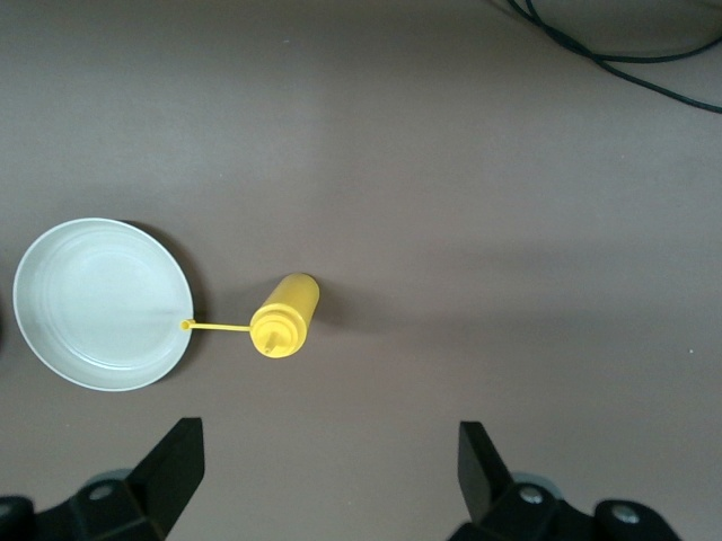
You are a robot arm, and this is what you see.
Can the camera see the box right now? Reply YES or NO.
NO
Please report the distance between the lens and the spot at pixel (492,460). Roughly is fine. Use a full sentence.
The camera sees the spot at pixel (492,460) at a depth of 121 millimeters.
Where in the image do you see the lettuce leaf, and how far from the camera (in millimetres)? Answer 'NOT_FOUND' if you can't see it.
NOT_FOUND
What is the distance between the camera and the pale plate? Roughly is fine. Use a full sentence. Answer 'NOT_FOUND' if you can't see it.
The range from the camera to the pale plate is 499 millimeters.
